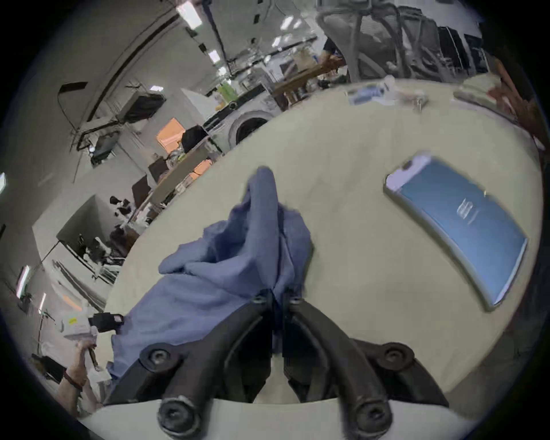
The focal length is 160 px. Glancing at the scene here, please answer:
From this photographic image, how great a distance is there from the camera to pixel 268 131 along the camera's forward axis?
2.030ft

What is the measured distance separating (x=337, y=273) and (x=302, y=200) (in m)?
0.105

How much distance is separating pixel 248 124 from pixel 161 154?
19.317 feet

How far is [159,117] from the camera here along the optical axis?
4.173 meters

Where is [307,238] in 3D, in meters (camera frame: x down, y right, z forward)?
(0.015, 0.028, 0.137)

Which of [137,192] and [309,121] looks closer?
[309,121]

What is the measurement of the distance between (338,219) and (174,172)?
1273 millimetres

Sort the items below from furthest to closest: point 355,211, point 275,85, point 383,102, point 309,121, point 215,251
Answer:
point 275,85 > point 309,121 > point 383,102 > point 215,251 > point 355,211

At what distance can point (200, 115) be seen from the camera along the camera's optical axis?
466.3 centimetres

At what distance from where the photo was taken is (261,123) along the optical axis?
3.845 feet

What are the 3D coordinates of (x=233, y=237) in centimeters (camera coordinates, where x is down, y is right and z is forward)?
(1.9, -4.3, 16.6)

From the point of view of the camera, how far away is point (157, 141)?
182.60 inches

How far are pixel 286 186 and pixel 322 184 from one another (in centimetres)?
6.1

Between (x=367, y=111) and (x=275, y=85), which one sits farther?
(x=275, y=85)

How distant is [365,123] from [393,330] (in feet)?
1.024

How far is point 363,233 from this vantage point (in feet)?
0.413

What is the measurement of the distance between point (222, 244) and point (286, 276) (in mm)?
84

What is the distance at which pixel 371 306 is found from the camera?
0.291ft

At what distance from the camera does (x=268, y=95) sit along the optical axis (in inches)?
40.18

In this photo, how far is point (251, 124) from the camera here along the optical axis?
1158 millimetres

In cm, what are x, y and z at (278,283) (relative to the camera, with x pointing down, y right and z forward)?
(4.6, 0.2, 11.2)

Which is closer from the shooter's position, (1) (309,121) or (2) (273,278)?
(2) (273,278)

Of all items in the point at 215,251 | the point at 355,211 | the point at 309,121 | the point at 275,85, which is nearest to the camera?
the point at 355,211
